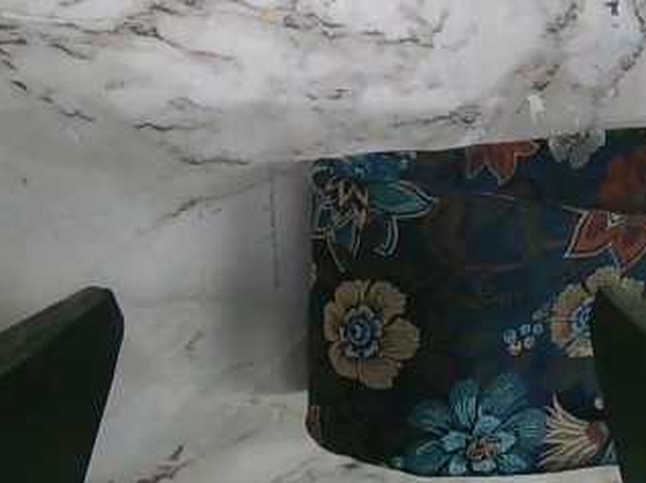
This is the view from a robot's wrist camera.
How far from the camera would you say the spot at pixel x=90, y=232 is?
A: 0.385 m
B: 1.576 m
C: 0.190 m
D: 0.779 m
C

How far from the camera would you say the spot at pixel x=51, y=368 is?
A: 0.234 m
B: 0.125 m
B

How far from the camera would you say the spot at pixel x=145, y=98 is?
A: 0.191 m
B: 0.371 m
A

How far from the camera would you say the spot at pixel x=210, y=187 is?
A: 0.086 m
B: 0.132 m
C: 0.202 m
C

How far from the camera would you say the spot at pixel x=161, y=171 is?
A: 0.196 m
B: 0.890 m
C: 1.899 m
D: 0.417 m
A

How far from the camera would you say the spot at pixel x=224, y=343 is?
A: 0.870 m
B: 0.429 m
C: 0.211 m
C

